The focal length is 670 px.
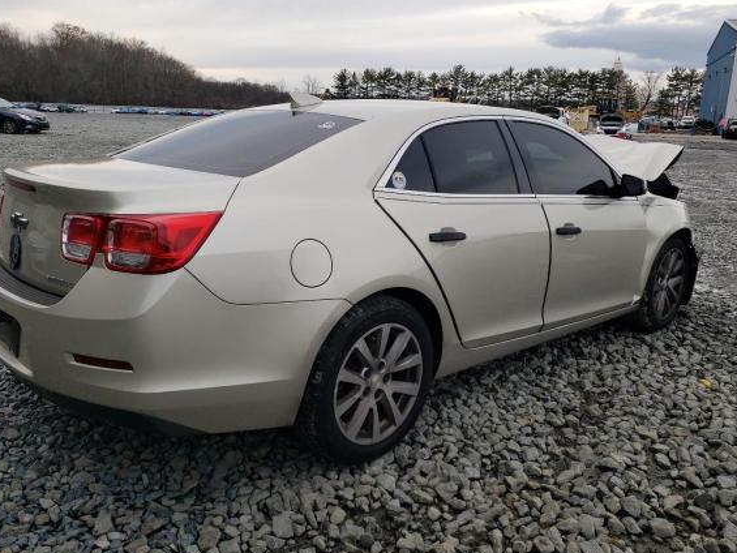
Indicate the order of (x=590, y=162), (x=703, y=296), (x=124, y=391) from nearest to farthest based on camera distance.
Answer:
1. (x=124, y=391)
2. (x=590, y=162)
3. (x=703, y=296)

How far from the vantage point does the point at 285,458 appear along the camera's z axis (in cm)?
297

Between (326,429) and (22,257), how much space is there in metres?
1.38

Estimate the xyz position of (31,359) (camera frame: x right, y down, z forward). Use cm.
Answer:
(-125, 31, 252)

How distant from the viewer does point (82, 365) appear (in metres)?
2.37

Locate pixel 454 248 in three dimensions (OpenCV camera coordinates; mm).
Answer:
(387, -126, 3009)

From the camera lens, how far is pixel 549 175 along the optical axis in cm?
369

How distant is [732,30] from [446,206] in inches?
2365

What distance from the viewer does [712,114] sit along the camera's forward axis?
5854 cm

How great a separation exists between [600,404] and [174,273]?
96.6 inches

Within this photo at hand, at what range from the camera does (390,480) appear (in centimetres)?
284

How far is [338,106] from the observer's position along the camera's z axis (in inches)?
136

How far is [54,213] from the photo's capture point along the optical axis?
2506 millimetres

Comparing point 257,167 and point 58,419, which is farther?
point 58,419

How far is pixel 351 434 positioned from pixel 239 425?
1.67 feet

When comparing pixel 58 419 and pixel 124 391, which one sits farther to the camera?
pixel 58 419

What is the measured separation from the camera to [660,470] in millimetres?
2994

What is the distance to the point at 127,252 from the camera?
7.52ft

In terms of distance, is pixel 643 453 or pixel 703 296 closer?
pixel 643 453

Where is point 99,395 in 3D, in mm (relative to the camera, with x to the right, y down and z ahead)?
(-939, 417, 2368)

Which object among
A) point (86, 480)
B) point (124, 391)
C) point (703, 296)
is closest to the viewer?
point (124, 391)

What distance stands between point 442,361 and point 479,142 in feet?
3.70

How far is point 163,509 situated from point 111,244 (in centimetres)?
106
